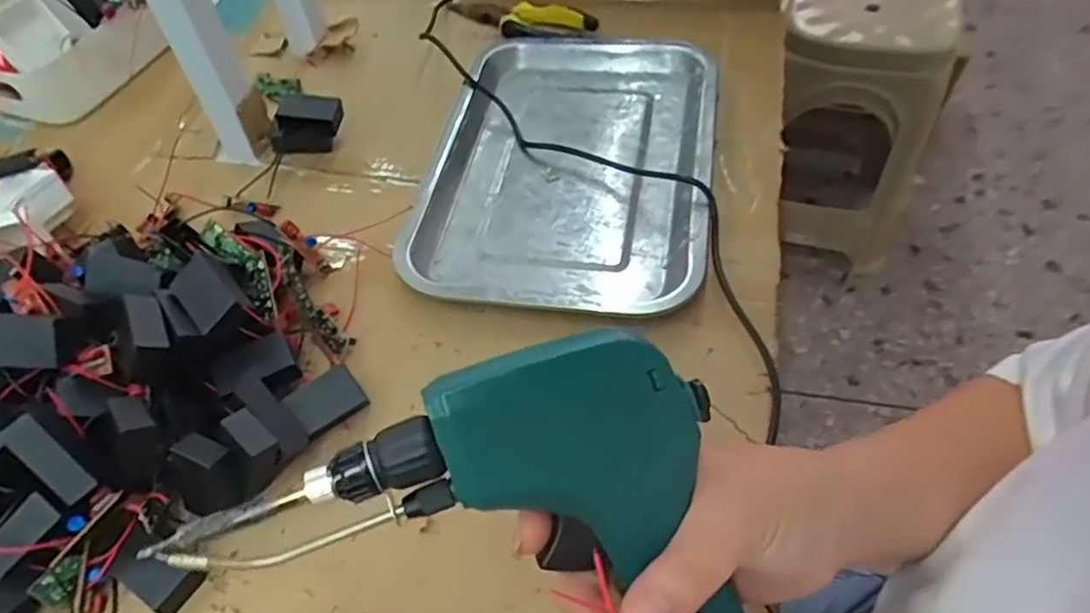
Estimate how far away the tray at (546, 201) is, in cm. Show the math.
Opposite edges: (394, 245), (707, 245)
Physical span ≈ 24.1 cm
Apparent span = 707 - 394 = 313 px
Focal length ≈ 670 px
Depth = focal length · physical span / apparent span = 670 · 24.1 / 313 = 51.6 cm
